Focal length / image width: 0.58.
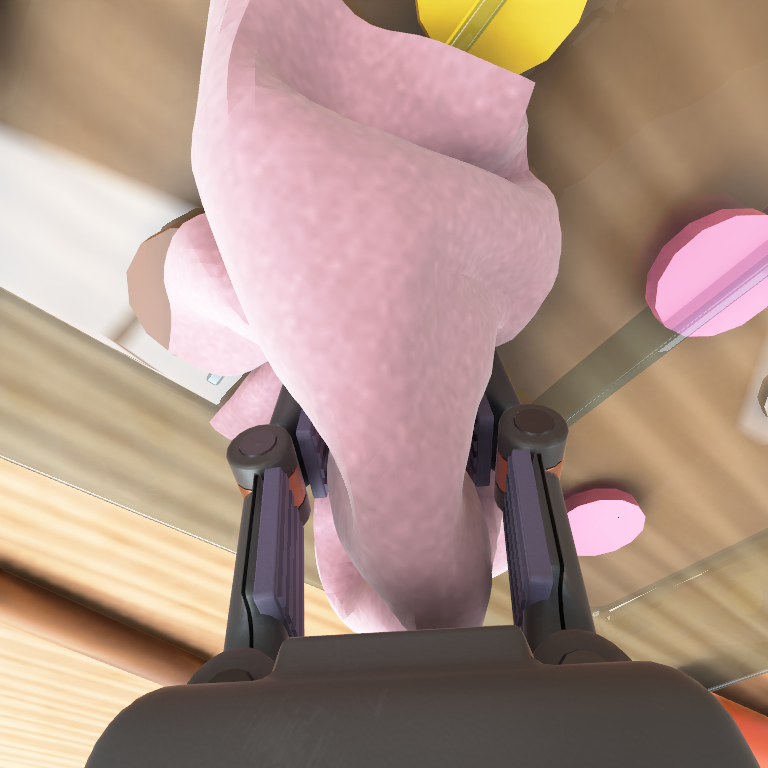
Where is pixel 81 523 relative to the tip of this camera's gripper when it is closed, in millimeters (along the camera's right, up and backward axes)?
(-142, -62, -71)

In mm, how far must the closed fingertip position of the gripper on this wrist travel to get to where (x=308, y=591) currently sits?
159

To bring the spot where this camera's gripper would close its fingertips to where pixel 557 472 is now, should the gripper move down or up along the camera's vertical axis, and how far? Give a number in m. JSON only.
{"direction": "down", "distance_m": 0.018}

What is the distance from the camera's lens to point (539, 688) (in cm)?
4.9

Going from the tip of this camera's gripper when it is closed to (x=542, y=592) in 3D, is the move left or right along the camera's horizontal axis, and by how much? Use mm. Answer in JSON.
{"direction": "right", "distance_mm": 23}

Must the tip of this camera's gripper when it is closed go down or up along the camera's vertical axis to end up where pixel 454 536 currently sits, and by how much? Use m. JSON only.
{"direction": "down", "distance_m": 0.024}

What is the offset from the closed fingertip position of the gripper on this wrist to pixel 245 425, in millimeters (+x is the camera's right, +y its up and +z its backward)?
(-51, -12, -21)

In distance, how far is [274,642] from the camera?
7.6 centimetres

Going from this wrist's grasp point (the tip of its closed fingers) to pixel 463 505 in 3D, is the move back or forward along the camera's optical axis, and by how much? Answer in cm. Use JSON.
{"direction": "back", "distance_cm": 5.2}

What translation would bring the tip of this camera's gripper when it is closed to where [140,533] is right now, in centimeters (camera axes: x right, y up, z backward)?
(-11.7, -6.8, -7.6)

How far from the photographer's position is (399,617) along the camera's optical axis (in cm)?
8.5

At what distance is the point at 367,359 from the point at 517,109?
0.210 feet

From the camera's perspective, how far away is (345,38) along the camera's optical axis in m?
0.092

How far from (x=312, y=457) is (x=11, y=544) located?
200 mm

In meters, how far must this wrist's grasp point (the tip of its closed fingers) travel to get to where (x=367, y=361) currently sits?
0.068

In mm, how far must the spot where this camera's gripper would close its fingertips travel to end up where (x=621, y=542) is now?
142

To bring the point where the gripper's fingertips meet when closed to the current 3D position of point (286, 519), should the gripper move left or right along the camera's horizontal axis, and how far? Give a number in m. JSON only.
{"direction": "left", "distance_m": 0.023}

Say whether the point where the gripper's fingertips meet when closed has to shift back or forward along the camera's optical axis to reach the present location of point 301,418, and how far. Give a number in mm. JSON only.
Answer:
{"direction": "back", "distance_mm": 26}

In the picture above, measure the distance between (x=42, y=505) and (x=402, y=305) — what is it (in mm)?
211

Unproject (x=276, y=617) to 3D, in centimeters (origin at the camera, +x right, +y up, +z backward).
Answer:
(-1.9, -4.0, -7.8)
